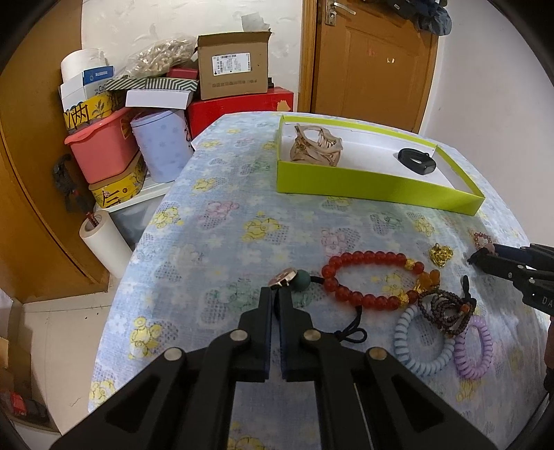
Depth of the spot at x=213, y=365 from the viewer?
Options: 10.4 cm | 3.6 cm | 2.1 cm | 6.1 cm
6.1 cm
How far is the spot at x=163, y=204 from me, looking through this camera?
Options: 2.6 cm | 5.0 cm | 18.8 cm | 9.7 cm
18.8 cm
From this vantage point, how far off is the spot at x=375, y=276?
Options: 3.9 cm | 13.9 cm | 6.0 cm | 9.1 cm
13.9 cm
I'm wondering how far the spot at x=432, y=260 is from the spot at x=174, y=153.
Options: 117.3 cm | 73.2 cm
73.2 cm
the depth at the spot at x=438, y=320?
Options: 9.9 cm | 7.0 cm | 14.0 cm
9.9 cm
How much distance lies between the spot at x=163, y=204 and the spot at x=375, y=276, point to point?
Options: 5.3 cm | 19.8 cm | 10.2 cm
19.8 cm
Estimate how far from the lens the spot at x=174, y=153 is.
Options: 9.8 cm | 18.1 cm | 33.4 cm | 61.9 cm
61.9 cm
